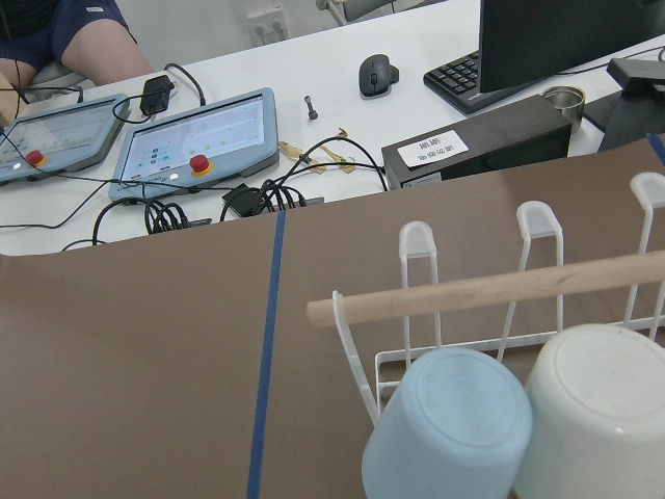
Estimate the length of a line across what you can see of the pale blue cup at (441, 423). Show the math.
Real size: about 6.8 cm
Opposite edges: (378, 423), (532, 423)
Apparent size = 532 - 378 = 154 px
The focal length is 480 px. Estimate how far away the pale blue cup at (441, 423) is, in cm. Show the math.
Depth = focal length * real size / apparent size = 480 * 6.8 / 154 = 21.2 cm
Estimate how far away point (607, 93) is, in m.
0.725
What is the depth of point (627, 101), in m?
0.634
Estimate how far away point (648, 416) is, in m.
0.183
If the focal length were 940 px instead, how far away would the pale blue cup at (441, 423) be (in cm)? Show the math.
Depth = focal length * real size / apparent size = 940 * 6.8 / 154 = 41.5 cm
